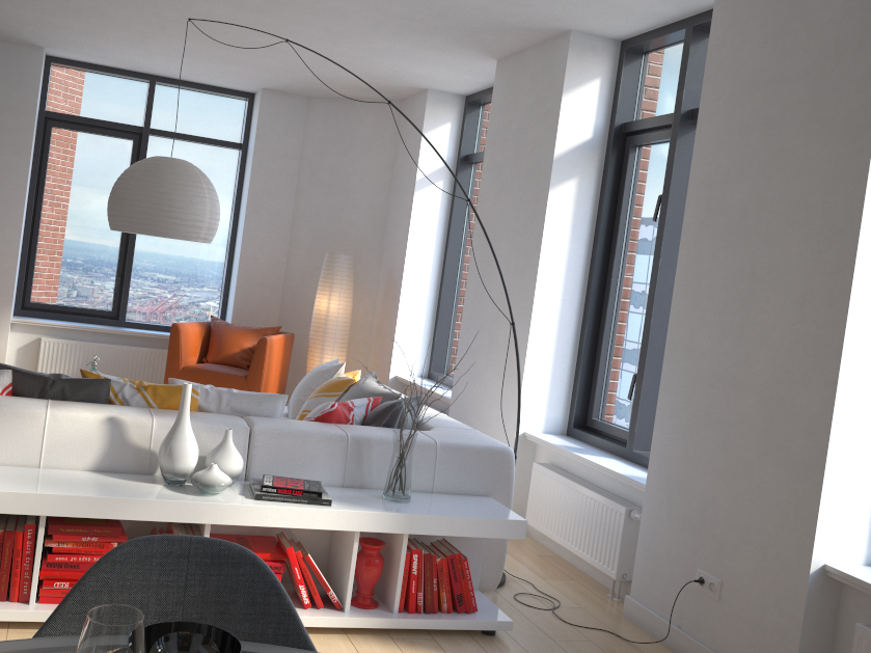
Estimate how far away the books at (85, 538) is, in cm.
345.5
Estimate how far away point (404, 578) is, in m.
3.764
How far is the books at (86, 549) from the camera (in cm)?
345.3
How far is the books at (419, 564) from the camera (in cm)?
380.1
